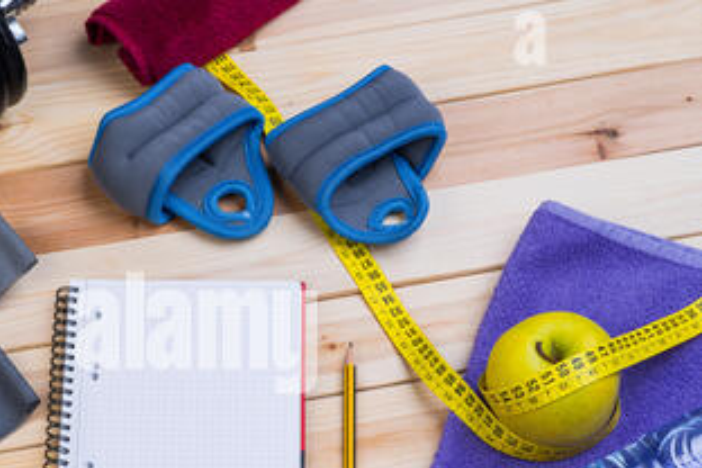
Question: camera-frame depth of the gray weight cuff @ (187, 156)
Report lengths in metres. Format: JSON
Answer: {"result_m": 1.118}

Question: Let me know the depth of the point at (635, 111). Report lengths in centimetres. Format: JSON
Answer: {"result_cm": 117.0}

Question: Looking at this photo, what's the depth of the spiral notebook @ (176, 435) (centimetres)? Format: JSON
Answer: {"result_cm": 107.9}

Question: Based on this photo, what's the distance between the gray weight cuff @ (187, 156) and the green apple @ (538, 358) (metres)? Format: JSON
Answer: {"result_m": 0.274}

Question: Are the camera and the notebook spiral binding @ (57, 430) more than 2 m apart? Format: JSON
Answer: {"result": false}

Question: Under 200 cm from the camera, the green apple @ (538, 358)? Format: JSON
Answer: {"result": true}

